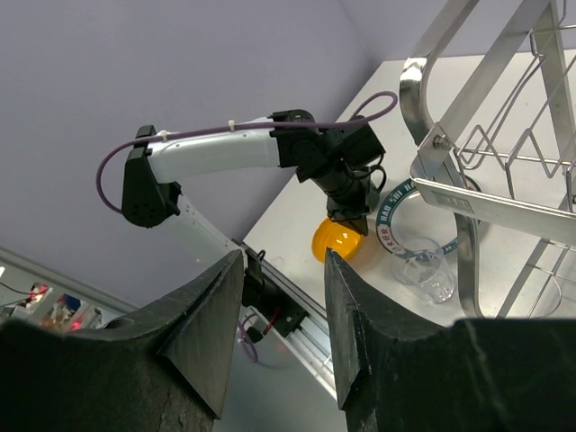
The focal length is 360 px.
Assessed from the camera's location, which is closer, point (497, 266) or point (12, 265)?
point (497, 266)

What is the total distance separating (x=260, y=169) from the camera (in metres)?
1.007

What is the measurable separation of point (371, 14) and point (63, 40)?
75.1 cm

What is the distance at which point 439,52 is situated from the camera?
253 millimetres

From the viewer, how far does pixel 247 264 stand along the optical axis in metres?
0.692

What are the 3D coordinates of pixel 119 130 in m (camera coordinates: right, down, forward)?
(-0.391, -0.184, 0.780)

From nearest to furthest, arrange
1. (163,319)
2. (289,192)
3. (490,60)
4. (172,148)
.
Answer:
1. (163,319)
2. (490,60)
3. (172,148)
4. (289,192)

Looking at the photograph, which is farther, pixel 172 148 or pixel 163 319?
pixel 172 148

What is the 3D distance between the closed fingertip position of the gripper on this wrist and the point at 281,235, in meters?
0.761

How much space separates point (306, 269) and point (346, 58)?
26.29 inches

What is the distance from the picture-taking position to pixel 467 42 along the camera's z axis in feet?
2.753

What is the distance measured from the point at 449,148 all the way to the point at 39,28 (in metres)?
0.775

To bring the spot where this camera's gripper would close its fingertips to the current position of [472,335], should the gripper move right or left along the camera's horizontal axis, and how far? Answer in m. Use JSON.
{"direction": "right", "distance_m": 0.022}

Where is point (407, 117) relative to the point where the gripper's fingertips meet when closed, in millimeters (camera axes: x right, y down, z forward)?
(93, -94, 126)

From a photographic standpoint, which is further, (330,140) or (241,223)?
(241,223)

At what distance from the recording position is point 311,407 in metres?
0.603

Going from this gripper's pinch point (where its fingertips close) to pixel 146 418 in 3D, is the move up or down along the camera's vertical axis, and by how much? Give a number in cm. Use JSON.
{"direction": "down", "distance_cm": 1.8}

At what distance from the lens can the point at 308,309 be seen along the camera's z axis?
2.375 ft

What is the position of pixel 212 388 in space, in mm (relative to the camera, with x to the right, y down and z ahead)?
(-23, 48, 98)

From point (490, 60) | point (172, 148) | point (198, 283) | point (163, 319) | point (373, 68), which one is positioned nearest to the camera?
point (163, 319)

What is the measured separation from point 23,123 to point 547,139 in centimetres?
97.7

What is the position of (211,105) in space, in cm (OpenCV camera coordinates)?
(-20.8, -27.0, 88.1)

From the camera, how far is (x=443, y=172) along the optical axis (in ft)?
0.955

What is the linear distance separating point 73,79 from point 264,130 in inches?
19.22

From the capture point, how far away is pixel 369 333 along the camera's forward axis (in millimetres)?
66

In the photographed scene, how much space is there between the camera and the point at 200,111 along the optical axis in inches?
34.20

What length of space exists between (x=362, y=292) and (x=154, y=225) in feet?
1.624
